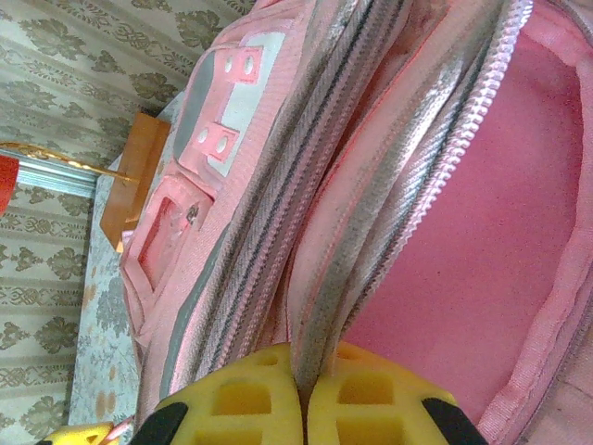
**Question:** Compare the spot at pixel x=359, y=411 with the spot at pixel x=103, y=244: which one is closer to the camera?
**Answer:** the spot at pixel x=359, y=411

**Question:** Report the depth value at the spot at pixel x=379, y=119. No need to be exact.
**Answer:** 3 inches

**Question:** What's the range from the camera to the spot at pixel x=242, y=61? No need to be exact.
**Answer:** 11 inches

**Question:** What depth would a depth sensor at the camera report for the spot at pixel x=58, y=181? No need to be exact.
**Answer:** 30 inches

**Question:** Estimate the distance that separates the spot at pixel x=58, y=181 and the spot at pixel x=242, y=61. No need to be exact.
**Answer:** 26 inches

**Question:** Work out how far the spot at pixel x=363, y=386 is from the camera's viewpoint. No need to be exact.
**Answer:** 3 inches

**Question:** What's the straight distance from the spot at pixel x=359, y=411 over to the spot at pixel x=74, y=111? No need to be exact.
**Answer:** 28 inches

